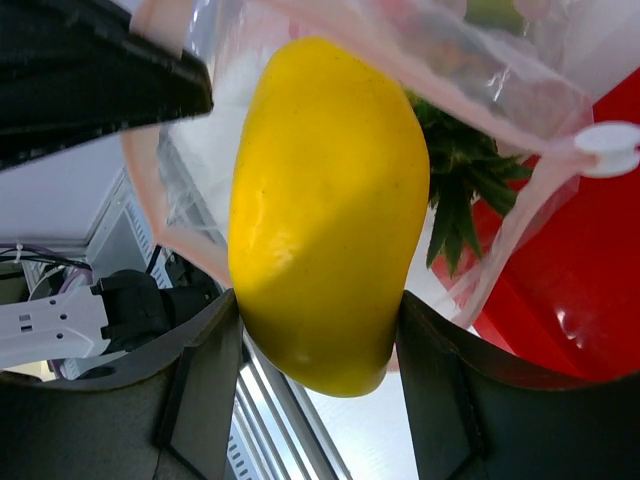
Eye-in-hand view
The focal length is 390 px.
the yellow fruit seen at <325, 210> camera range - 11cm.
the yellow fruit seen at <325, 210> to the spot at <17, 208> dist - 71cm.
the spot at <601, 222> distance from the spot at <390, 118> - 24cm.
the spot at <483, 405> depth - 6cm.
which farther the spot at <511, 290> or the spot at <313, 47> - The spot at <511, 290>.
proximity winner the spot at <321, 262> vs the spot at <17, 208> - The spot at <321, 262>.
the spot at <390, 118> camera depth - 11cm.
